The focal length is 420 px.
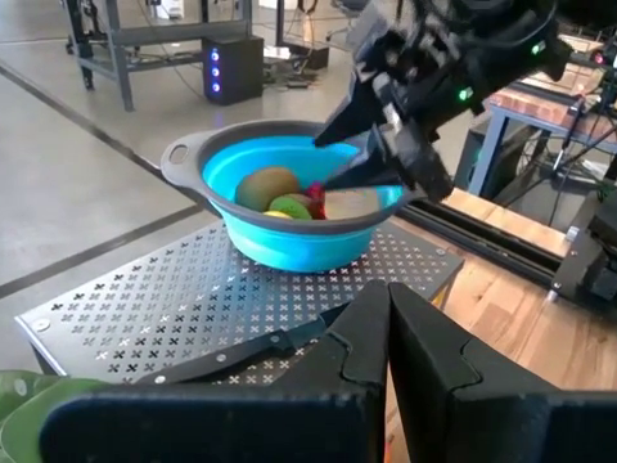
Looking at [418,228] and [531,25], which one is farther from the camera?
[418,228]

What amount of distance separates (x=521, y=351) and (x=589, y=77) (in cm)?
175.9

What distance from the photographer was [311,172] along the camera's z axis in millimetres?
458

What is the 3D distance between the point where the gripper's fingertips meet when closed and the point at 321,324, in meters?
0.22

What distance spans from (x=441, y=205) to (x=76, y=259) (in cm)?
165.7

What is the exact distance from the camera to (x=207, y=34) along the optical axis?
320.9cm

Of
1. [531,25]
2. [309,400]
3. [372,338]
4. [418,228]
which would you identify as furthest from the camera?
[418,228]

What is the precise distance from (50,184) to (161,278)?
2.31 metres

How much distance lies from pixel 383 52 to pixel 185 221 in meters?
1.94

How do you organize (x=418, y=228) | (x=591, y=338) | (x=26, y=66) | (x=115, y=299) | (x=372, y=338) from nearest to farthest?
(x=372, y=338) → (x=115, y=299) → (x=591, y=338) → (x=418, y=228) → (x=26, y=66)

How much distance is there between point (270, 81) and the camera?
12.483ft

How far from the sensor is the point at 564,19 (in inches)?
11.38

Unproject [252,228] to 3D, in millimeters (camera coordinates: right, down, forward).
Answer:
(-42, -2, 326)

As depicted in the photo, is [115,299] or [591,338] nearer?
[115,299]

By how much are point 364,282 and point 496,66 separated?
0.670ft

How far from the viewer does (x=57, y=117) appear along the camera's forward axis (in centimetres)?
297.2

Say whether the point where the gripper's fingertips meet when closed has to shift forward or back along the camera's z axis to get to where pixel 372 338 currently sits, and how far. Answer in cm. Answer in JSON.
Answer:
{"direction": "back", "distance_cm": 3.6}

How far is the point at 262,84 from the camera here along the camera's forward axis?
11.578 ft

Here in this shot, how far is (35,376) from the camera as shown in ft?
0.72

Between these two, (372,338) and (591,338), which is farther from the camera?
(591,338)

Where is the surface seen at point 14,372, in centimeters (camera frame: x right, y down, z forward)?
(-14.2, 6.9, 21.4)

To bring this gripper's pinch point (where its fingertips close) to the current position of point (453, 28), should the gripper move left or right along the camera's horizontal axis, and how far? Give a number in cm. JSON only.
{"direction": "right", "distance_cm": 8.4}

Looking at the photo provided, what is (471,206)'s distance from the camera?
2.476ft

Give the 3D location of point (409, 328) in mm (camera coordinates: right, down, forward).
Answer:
(20, 19, 79)

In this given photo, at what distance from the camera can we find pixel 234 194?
1.363 ft

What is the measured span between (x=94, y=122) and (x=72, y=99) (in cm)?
48.3

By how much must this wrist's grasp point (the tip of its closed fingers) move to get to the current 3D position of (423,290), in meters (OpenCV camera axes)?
(0.083, 0.033, 0.259)
